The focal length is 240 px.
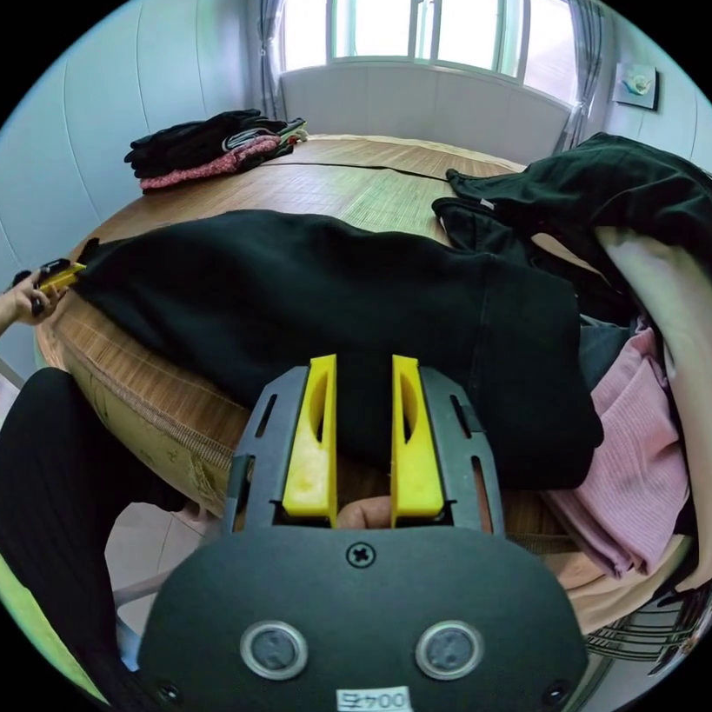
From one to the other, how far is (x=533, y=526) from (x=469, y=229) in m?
0.37

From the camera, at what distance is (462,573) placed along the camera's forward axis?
3.9 centimetres

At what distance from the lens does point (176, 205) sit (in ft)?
1.64

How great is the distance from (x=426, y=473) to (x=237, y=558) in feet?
0.20

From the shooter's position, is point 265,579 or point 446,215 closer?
point 265,579

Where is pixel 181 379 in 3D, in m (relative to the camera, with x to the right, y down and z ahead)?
(-0.159, 0.019, 0.187)

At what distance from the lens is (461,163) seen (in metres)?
0.73

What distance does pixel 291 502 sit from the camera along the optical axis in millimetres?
66

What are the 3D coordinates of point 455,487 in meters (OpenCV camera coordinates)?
(0.032, 0.042, 0.067)

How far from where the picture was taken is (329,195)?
1.409ft

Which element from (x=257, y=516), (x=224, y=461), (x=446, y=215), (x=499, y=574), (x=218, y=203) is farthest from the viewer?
(x=218, y=203)

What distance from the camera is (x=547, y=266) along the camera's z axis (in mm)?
289

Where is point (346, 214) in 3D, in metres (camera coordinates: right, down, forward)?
(-0.018, -0.239, 0.375)

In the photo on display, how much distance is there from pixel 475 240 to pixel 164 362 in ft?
1.36

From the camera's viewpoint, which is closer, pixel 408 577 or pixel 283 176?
pixel 408 577

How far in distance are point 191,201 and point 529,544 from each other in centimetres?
88.1

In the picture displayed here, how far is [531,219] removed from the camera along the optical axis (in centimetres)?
31.5

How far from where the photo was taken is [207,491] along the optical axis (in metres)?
0.16

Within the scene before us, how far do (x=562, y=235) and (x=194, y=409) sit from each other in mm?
539

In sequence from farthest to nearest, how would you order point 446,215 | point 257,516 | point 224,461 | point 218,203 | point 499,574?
1. point 218,203
2. point 446,215
3. point 224,461
4. point 257,516
5. point 499,574

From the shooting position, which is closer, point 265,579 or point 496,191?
point 265,579

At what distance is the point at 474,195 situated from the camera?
416mm
